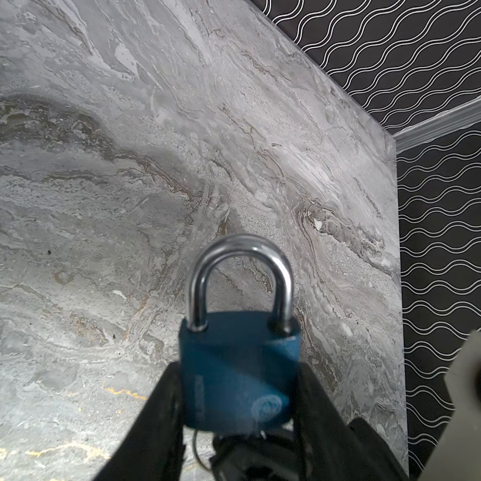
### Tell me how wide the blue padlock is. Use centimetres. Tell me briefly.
About 4 centimeters across.

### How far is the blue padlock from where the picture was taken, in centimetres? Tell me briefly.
8 centimeters.

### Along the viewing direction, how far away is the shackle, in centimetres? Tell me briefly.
Looks like 8 centimeters.

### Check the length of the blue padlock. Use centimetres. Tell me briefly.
It comes to about 6 centimeters.

